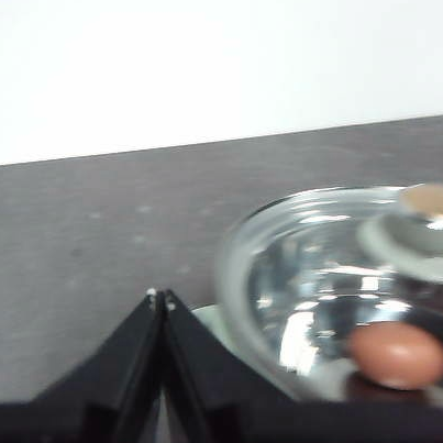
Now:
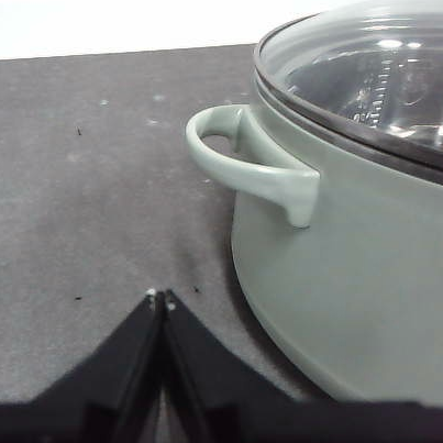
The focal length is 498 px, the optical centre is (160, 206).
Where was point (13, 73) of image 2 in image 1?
[12, 181]
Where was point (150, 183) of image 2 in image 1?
hidden
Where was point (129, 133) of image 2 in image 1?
[118, 251]
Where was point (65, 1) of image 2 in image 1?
[56, 112]
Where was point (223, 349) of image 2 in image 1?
on the gripper
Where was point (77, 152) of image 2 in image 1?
[73, 275]
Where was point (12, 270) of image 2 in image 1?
hidden
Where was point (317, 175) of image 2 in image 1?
hidden
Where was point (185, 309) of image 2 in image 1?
on the gripper
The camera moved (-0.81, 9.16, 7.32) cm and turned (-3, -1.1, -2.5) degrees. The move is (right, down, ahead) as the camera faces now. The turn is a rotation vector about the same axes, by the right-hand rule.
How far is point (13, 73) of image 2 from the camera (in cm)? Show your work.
Same point in image 1: (12, 181)
Lens distortion: small
With the camera's turn undone = (12, 181) rotated by (3, 1.1, 2.5) degrees = (24, 149)
Parallax in y = 149 − 73 = 76 px
Pixels from centre = 149 − 206 = -57 px
Depth = (focal length × move down − pixels from centre × move ahead) ÷ parallax = (498 × 9.16 − (-57) × 7.32) ÷ 76 = (4561.68 − (-417.24)) ÷ 76 = 4978.92 ÷ 76 = 65.5 cm
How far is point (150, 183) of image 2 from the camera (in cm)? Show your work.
Same point in image 1: hidden, so can't triangulate
Depth ≈ 41.1 cm
